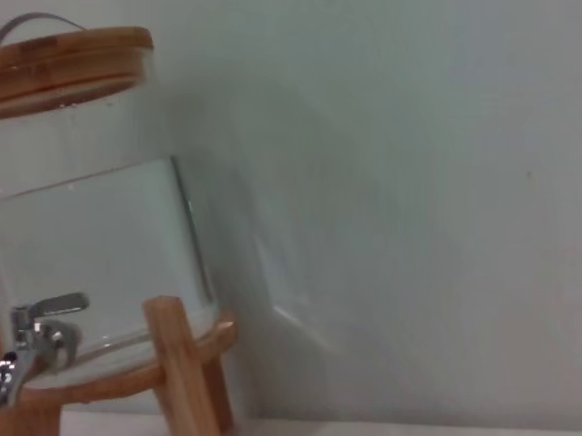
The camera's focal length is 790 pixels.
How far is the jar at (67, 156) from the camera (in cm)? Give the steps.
True size ≈ 21.9 cm
Edges: (36, 38), (123, 369)
Apparent size = √((123 - 36)² + (369 - 38)²) = 342 px
Depth = focal length × true size / apparent size = 790 × 21.9 / 342 = 50.6 cm
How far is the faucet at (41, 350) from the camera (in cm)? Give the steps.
True size ≈ 4.0 cm
Edges: (14, 343), (73, 359)
Apparent size = √((73 - 14)² + (359 - 343)²) = 61 px
Depth = focal length × true size / apparent size = 790 × 4.0 / 61 = 51.8 cm
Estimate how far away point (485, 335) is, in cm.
53.6
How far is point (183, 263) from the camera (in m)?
0.537
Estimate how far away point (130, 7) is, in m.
0.675
